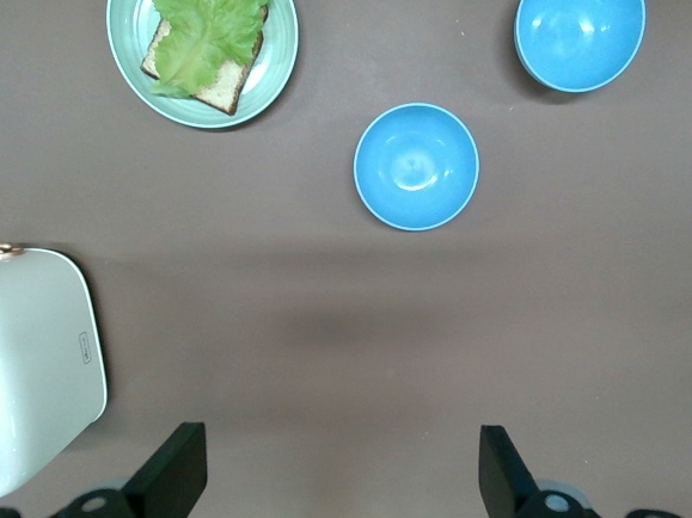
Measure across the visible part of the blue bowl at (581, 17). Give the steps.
Physical span ≈ 13.0 cm
Edges: (515, 30), (643, 30)
Span in the image = 643 − 515 = 128 px
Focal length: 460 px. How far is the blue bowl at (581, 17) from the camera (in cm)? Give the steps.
Distance = focal length × physical span / span in the image = 460 × 13.0 / 128 = 46.7 cm
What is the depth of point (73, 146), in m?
0.531
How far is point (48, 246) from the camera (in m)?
0.555
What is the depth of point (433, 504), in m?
0.651
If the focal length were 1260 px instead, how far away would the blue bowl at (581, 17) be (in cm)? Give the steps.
Distance = focal length × physical span / span in the image = 1260 × 13.0 / 128 = 128.0 cm
